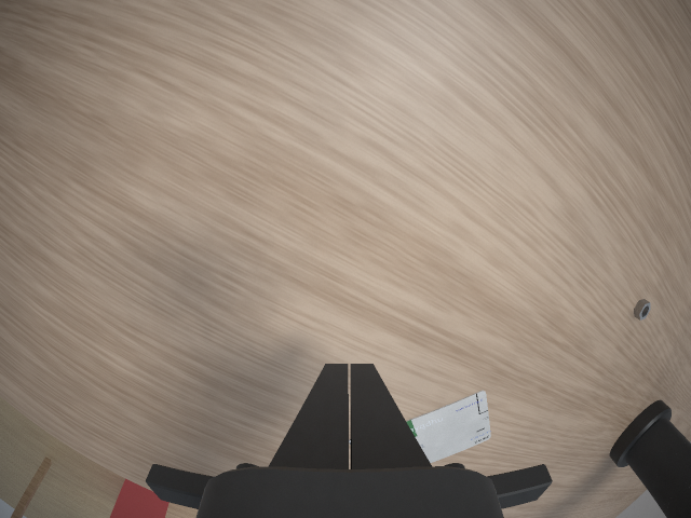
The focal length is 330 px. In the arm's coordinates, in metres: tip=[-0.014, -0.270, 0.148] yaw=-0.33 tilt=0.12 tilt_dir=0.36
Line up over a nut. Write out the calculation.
Nut: at (641, 309)
Where the gripper would land: (338, 298)
Offset right in the image: about 0.207 m
Offset up in the image: about -0.023 m
Image right, in the arm's axes = (cos(yaw), sin(yaw)) = (cos(-0.33), sin(-0.33)) = (0.946, -0.324)
Image up, in the arm's axes = (-sin(yaw), cos(yaw)) = (0.324, 0.946)
Move = offset right * image right + offset up * image up = 0.207 * (0.946, -0.324) + (-0.023) * (0.324, 0.946) = (0.188, -0.089) m
Target = tip + move = (-0.014, -0.270) + (0.188, -0.089) = (0.174, -0.359) m
Distance to move = sqrt(0.188^2 + (-0.089)^2) = 0.208 m
Lined up to begin with (within 0.02 m)? 0.208 >= 0.02, so no
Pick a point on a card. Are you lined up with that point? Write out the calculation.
Card: at (452, 426)
Where the gripper would land: (338, 298)
Offset right in the image: about 0.069 m
Offset up in the image: about -0.094 m
Image right, in the arm's axes = (cos(yaw), sin(yaw)) = (cos(-0.33), sin(-0.33)) = (0.946, -0.324)
Image up, in the arm's axes = (-sin(yaw), cos(yaw)) = (0.324, 0.946)
Move = offset right * image right + offset up * image up = 0.069 * (0.946, -0.324) + (-0.094) * (0.324, 0.946) = (0.035, -0.111) m
Target = tip + move = (-0.014, -0.270) + (0.035, -0.111) = (0.021, -0.381) m
Distance to move = sqrt(0.035^2 + (-0.111)^2) = 0.116 m
Lined up (within 0.02 m)? 0.116 >= 0.02, so no
